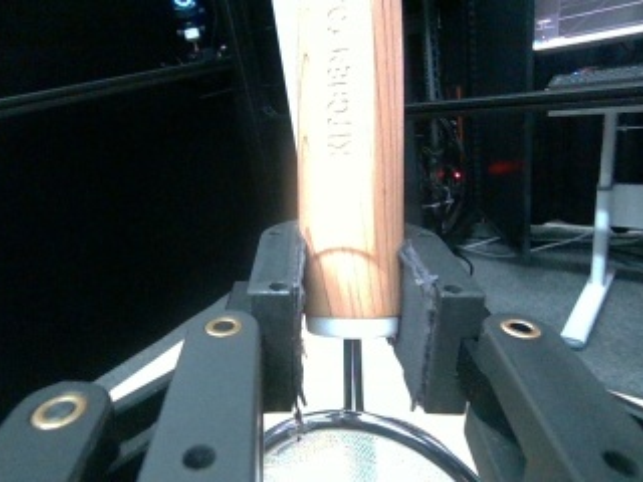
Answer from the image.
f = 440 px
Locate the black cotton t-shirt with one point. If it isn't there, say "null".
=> null
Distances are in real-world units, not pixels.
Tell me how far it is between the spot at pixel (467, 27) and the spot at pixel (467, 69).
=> 0.16 meters
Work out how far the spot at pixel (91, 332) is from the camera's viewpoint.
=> 1.12 meters
